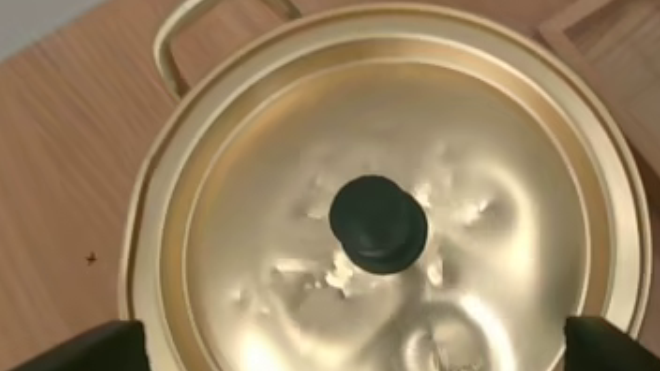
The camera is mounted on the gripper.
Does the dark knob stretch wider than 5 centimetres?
no
